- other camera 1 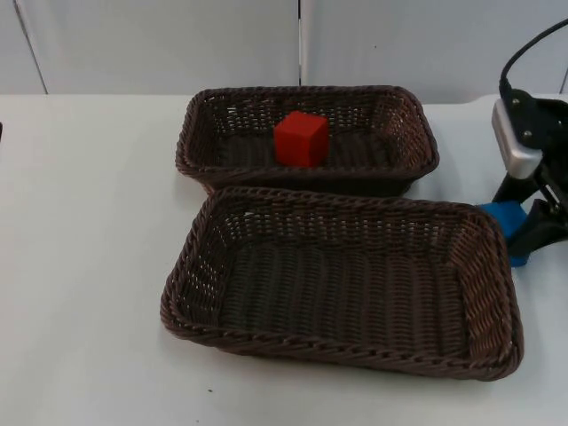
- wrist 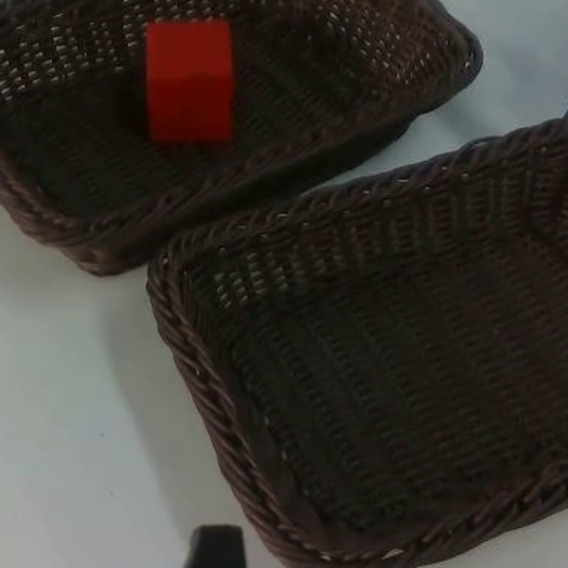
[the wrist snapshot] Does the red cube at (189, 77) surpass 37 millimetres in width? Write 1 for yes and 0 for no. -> 1
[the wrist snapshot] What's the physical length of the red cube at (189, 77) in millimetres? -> 69
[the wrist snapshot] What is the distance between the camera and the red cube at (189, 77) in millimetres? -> 510
